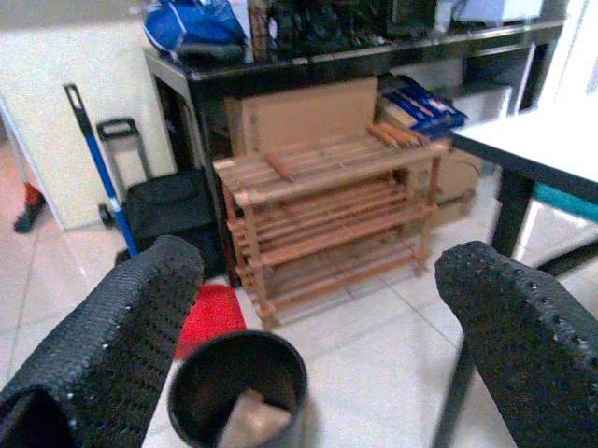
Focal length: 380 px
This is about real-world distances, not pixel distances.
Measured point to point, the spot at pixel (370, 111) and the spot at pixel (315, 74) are 240 mm apart.
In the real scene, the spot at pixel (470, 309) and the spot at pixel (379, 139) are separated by 1010 mm, point to point.
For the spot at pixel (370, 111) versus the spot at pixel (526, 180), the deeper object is the spot at pixel (370, 111).
